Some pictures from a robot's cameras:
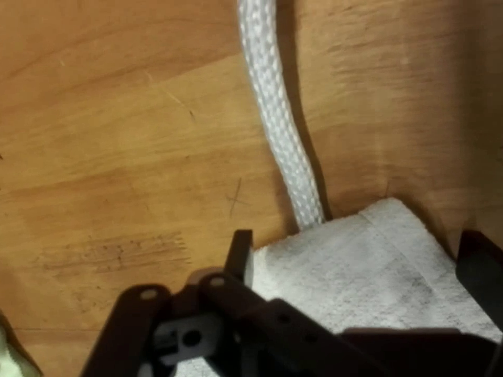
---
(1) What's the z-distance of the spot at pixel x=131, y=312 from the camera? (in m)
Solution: 0.099 m.
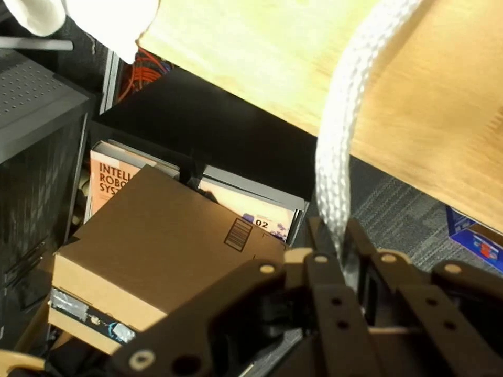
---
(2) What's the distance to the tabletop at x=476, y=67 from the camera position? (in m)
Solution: 0.211 m.
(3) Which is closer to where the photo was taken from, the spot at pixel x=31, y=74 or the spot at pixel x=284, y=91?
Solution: The spot at pixel x=284, y=91.
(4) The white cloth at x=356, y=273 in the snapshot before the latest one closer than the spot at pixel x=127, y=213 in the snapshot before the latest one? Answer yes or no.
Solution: Yes.
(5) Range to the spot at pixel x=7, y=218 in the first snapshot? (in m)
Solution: 0.296 m.
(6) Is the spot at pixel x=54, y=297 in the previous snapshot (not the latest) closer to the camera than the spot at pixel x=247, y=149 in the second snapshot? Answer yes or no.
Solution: Yes.
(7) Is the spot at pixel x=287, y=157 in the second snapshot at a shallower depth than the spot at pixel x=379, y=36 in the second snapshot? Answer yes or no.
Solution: No.
